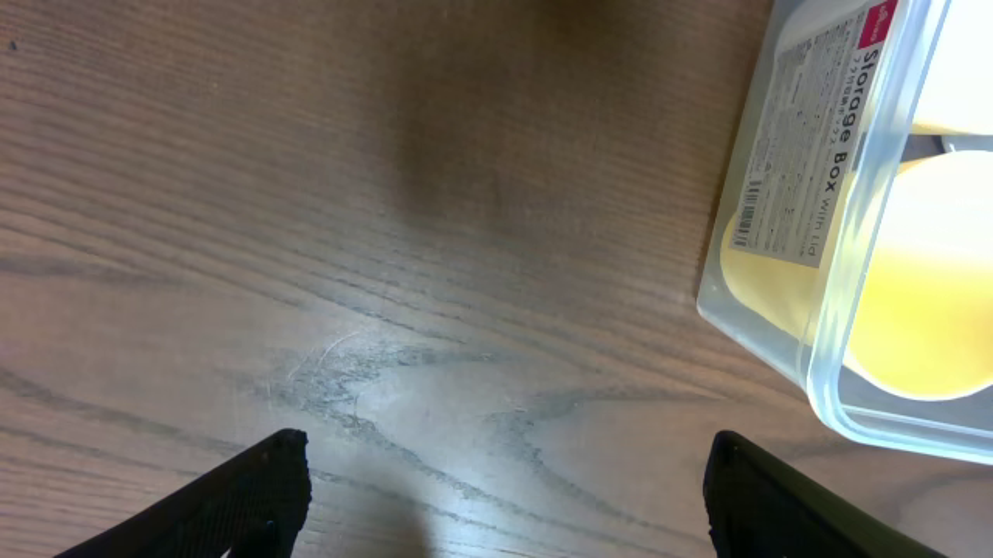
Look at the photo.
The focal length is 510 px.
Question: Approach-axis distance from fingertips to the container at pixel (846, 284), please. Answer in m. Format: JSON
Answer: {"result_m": 0.05}

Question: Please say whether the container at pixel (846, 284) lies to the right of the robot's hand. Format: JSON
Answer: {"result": true}

